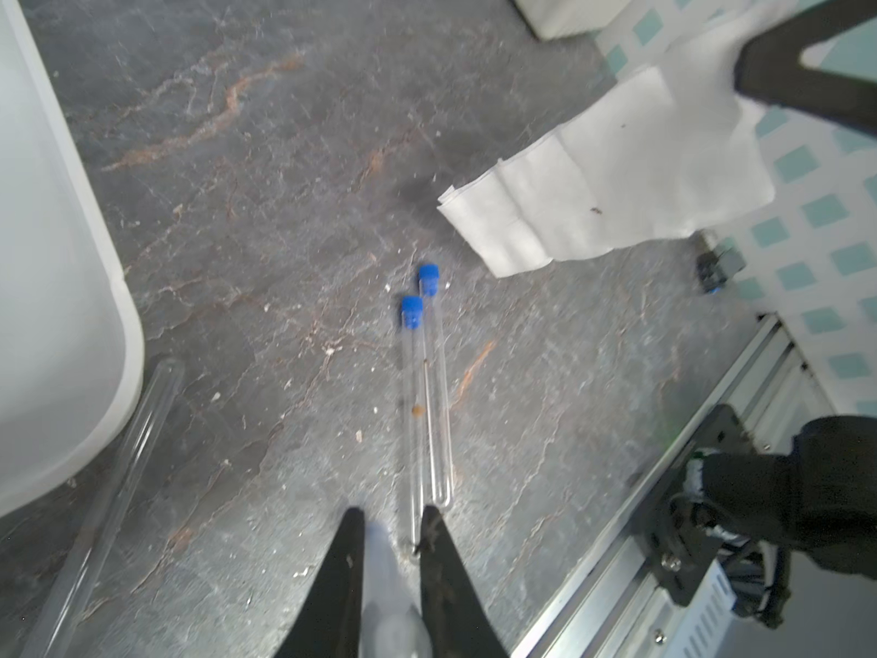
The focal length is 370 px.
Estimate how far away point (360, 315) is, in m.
0.259
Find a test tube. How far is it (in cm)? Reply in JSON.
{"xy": [414, 346], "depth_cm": 26.9}
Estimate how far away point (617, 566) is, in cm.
28.5
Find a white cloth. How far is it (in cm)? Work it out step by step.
Position in the image: (651, 168)
Endpoints: (608, 92), (696, 229)
Apparent span = sqrt((696 - 608)^2 + (229 - 92)^2) = 163 px
Physical span ≈ 7.6 cm
Depth = focal length * physical span / apparent span = 370 * 7.6 / 163 = 17.3 cm
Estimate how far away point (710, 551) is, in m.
0.312
